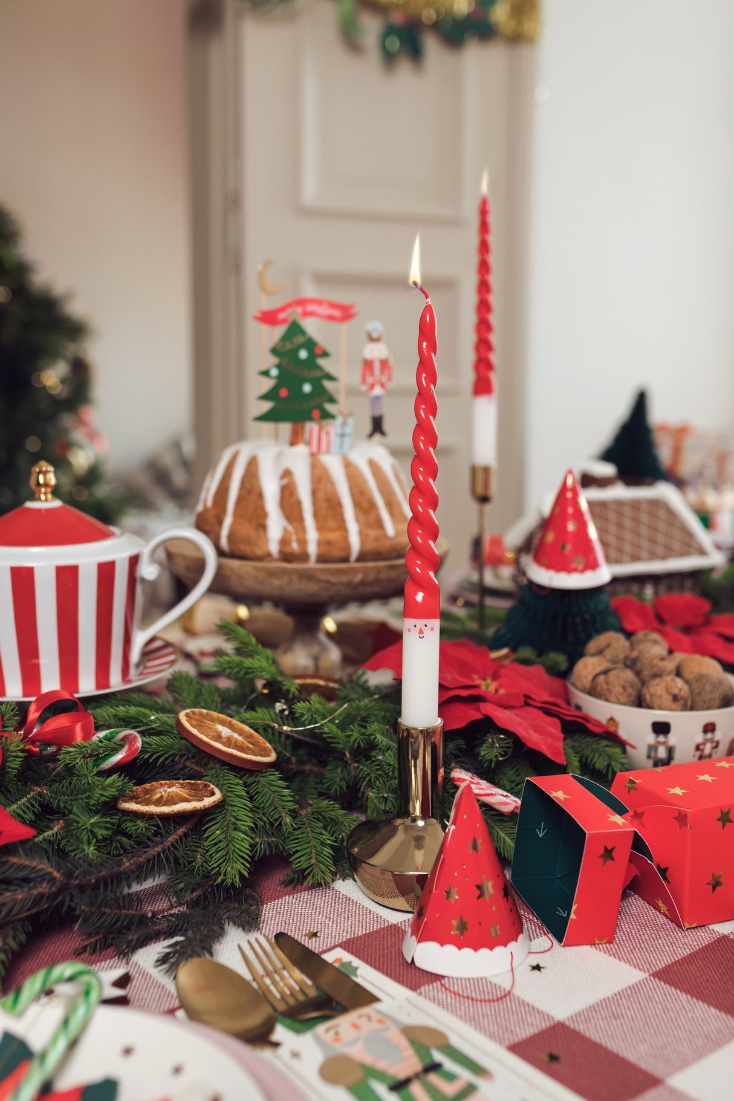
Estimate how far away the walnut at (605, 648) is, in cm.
77.7
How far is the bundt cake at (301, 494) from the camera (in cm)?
94.1
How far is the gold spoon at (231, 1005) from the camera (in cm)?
45.1
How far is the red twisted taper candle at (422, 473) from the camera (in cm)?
52.1
